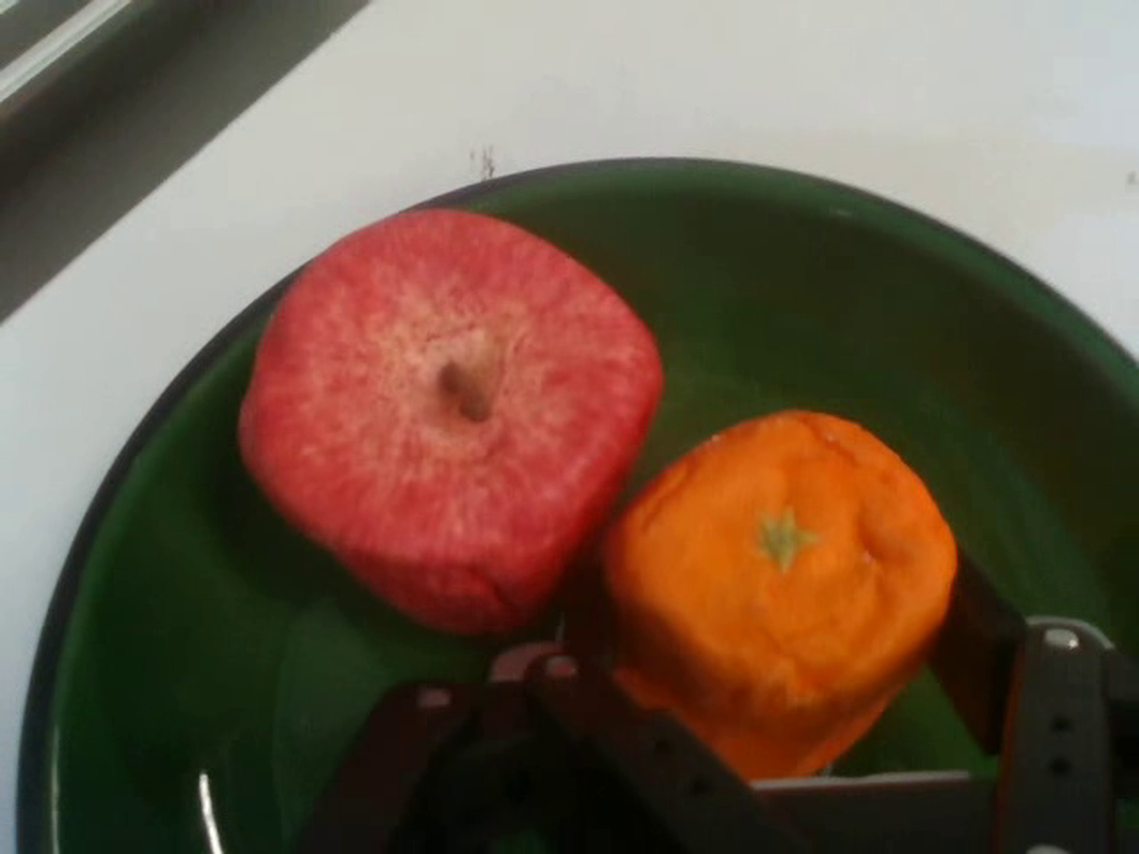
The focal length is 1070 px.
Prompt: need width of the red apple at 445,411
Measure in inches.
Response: Roughly 2.6 inches

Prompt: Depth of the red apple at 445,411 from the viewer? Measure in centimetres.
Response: Roughly 17.8 centimetres

